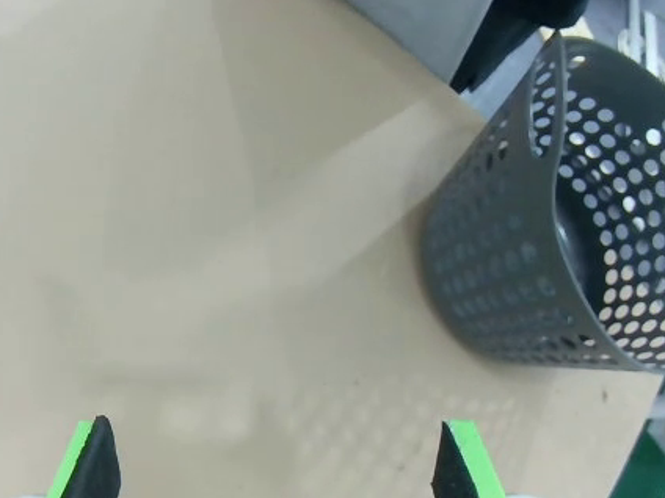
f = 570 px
Q: Determine whether the surface at [646, 393] is located at a distance greater than 1000 mm from the camera.
A: No
Q: Less than 600 mm from the camera: is that where the surface at [113, 240] is?
A: Yes
Q: Distance between the surface at [646, 393] and the surface at [560, 356] please
Give it in millimetres. Tell me briefly.
A: Around 274 mm, point to point.
Q: Hey, which is nearer the camera, the surface at [143, 79] or the surface at [477, 55]? Tell me briefly.
A: That's the surface at [143, 79].
Q: Tell me how far into the scene the surface at [408, 209] sits, measured from the camera. Give it in millimetres. Tell me briefly.
A: 511 mm from the camera.
Q: The surface at [560, 356] is it farther from camera than the surface at [588, 473]?
A: No
Q: Estimate how far the surface at [477, 55] lies from the surface at [143, 79] in the physical scene. Give it in millimetres. Tell me briefly.
A: The distance is about 355 mm.
